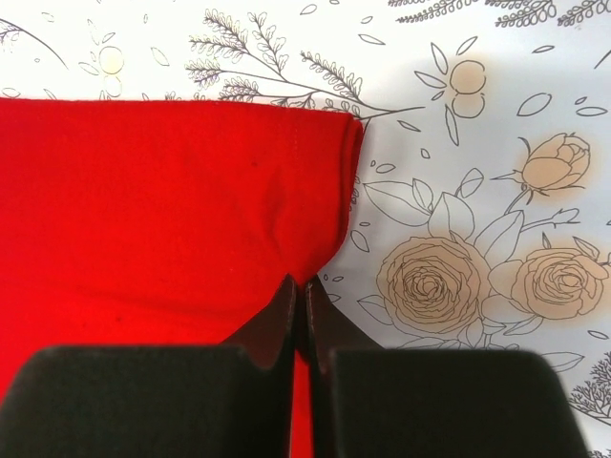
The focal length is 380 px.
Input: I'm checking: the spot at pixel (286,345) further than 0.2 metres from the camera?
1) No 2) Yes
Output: 1
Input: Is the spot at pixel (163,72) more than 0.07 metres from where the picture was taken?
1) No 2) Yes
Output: 2
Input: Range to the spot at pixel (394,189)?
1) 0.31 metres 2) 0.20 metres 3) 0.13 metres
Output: 3
